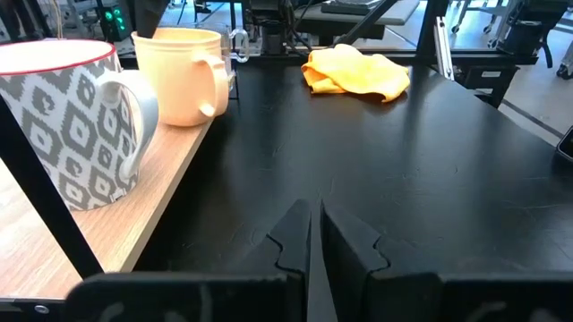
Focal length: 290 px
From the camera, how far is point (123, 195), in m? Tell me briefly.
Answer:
The distance from the camera to point (123, 195) is 0.190 m.
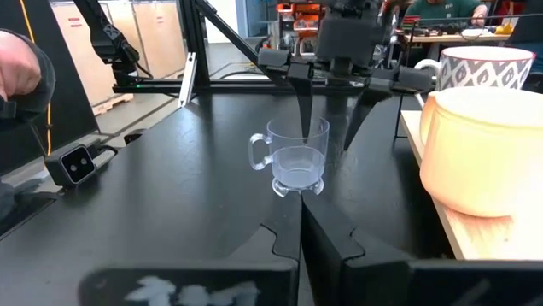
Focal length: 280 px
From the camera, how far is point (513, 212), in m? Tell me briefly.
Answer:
The distance from the camera to point (513, 212) is 0.207 m.
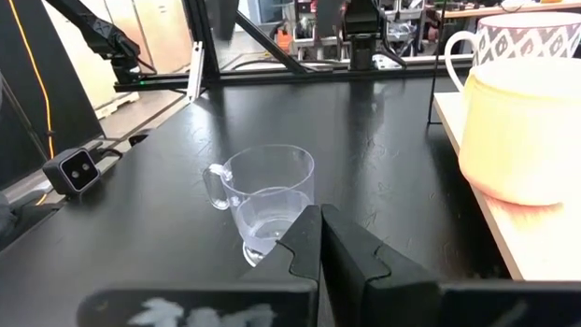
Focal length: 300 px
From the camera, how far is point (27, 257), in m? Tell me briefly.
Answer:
The distance from the camera to point (27, 257) is 0.275 m.
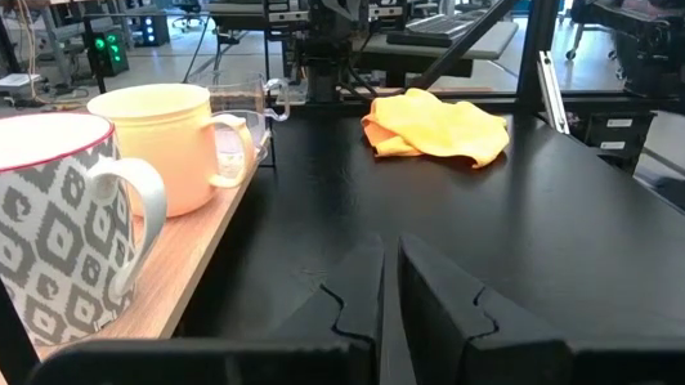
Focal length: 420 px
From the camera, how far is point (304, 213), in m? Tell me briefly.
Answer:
The distance from the camera to point (304, 213) is 0.427 m.
